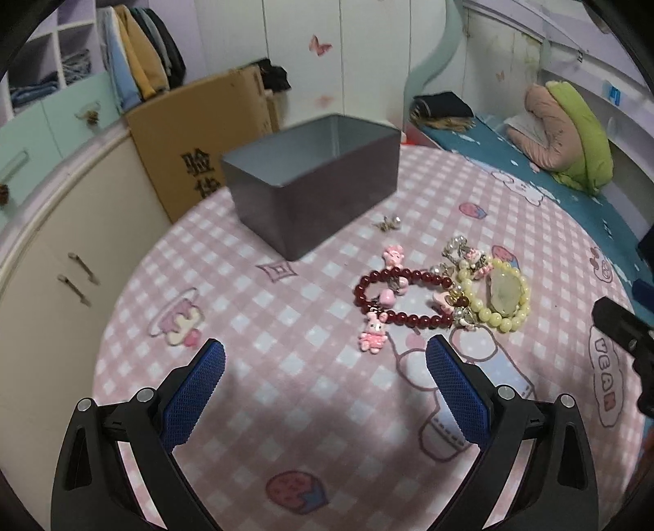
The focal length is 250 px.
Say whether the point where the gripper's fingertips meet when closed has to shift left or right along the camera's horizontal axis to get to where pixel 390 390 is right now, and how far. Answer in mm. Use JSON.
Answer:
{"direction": "right", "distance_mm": 39}

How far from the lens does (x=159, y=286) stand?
194 millimetres

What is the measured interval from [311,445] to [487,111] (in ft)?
6.680

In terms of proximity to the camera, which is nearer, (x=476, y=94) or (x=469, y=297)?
(x=469, y=297)

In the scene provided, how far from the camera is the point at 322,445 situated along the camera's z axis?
0.113 meters

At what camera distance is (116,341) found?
6.24 inches

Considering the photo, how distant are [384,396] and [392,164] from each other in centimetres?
19.7

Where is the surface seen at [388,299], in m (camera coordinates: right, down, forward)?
(0.042, 0.018, 0.161)

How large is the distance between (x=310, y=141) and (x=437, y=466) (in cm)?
30.3

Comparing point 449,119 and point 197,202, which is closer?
point 197,202

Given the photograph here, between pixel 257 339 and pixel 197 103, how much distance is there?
2.524 feet

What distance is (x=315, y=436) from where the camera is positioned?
117mm

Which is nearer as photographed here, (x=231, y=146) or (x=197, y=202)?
(x=231, y=146)

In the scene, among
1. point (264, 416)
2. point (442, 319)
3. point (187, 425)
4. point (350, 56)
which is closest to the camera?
point (187, 425)

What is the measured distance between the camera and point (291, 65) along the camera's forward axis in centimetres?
103.1

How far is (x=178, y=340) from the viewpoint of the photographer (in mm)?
159

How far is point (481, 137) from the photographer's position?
3.519 ft

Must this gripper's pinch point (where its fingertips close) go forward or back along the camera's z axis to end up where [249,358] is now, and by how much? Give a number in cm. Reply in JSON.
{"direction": "forward", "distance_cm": 1.9}

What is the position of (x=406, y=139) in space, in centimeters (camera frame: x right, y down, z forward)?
(45.3, -72.0, 117.8)

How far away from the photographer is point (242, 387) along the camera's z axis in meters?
0.137

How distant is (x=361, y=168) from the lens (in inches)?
7.49

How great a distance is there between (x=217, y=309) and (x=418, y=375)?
0.145 m

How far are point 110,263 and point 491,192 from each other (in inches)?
35.18

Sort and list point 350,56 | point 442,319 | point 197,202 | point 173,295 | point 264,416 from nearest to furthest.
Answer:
point 264,416 → point 442,319 → point 173,295 → point 197,202 → point 350,56

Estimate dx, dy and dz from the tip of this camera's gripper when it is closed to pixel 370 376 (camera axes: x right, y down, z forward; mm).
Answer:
(28, 26, 6)

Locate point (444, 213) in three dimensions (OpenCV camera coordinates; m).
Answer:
(0.119, -0.058, 0.224)

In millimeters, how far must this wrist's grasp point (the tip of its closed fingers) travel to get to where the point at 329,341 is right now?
25
